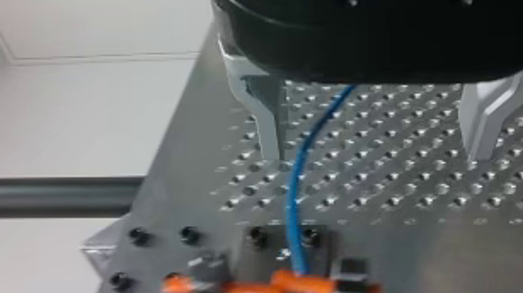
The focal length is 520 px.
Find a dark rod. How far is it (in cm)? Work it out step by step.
Location: (31, 198)
Edges: (56, 178), (56, 217)
Apparent span = 217 - 178 = 39 px
Physical span ~ 2.9 cm
Depth = focal length * physical span / apparent span = 520 * 2.9 / 39 = 38.7 cm
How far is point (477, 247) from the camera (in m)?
0.289
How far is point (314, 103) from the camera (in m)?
0.393
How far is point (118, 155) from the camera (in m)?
1.339
